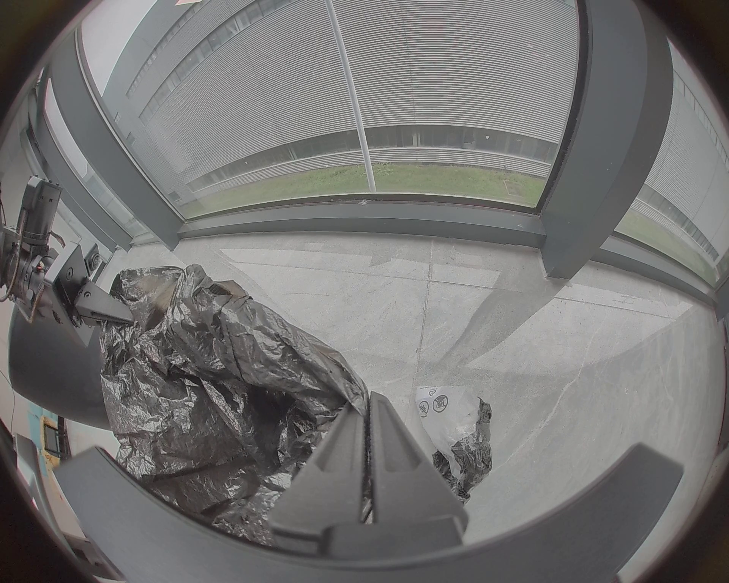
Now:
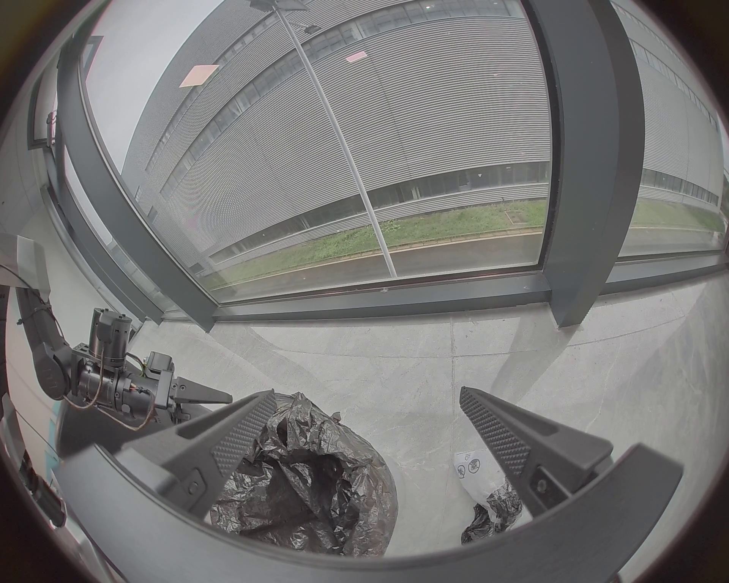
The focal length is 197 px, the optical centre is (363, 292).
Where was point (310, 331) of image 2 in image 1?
[275, 244]
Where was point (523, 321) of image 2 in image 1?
[511, 261]
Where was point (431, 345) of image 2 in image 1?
[406, 266]
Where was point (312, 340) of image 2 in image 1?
[276, 252]
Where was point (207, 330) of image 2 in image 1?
[172, 249]
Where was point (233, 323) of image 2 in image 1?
[198, 239]
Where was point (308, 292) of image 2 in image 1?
[279, 202]
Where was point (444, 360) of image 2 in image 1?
[418, 283]
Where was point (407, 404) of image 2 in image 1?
[370, 325]
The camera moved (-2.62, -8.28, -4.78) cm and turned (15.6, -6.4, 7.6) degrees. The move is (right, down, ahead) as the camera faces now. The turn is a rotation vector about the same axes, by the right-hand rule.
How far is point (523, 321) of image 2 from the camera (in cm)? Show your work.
In image 1: (511, 261)
Lens distortion: too large to triangulate
Estimated depth ~ 37.1 cm
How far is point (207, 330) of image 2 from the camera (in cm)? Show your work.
In image 1: (172, 249)
Lens distortion: too large to triangulate
Estimated depth ~ 83.0 cm
